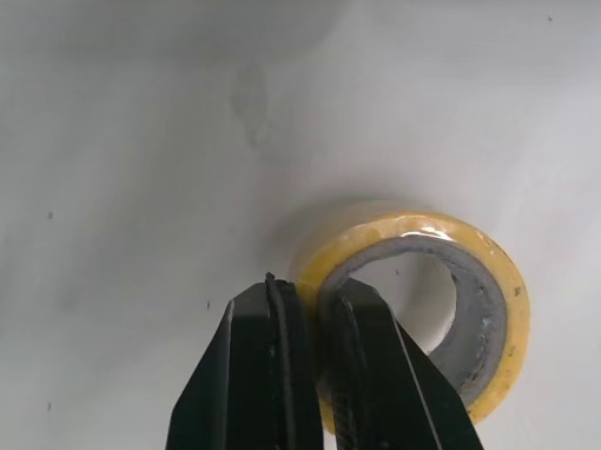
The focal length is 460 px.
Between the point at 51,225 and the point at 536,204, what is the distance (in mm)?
107

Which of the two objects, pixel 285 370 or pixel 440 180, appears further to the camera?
pixel 440 180

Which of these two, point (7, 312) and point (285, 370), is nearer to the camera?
point (285, 370)

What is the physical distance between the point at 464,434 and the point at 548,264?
0.062 metres

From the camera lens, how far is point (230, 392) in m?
0.061

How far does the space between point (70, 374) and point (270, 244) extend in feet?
0.181

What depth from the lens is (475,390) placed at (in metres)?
0.095

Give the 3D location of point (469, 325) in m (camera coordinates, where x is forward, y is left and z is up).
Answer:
(0.100, -0.036, -0.021)

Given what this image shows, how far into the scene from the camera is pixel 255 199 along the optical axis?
98 mm

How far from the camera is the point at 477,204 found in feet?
0.345

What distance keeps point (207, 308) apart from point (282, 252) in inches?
0.82

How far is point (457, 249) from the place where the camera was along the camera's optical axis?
0.088 metres

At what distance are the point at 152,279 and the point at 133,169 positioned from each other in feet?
0.080

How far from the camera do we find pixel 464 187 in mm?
104

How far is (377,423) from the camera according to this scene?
0.201ft

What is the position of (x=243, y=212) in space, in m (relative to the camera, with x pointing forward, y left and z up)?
(0.099, 0.012, 0.003)

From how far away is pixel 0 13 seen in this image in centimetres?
8.7

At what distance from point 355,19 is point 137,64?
4.4 cm

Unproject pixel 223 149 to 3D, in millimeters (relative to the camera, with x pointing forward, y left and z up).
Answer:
(96, 16, 16)

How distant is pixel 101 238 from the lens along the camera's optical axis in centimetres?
9.8
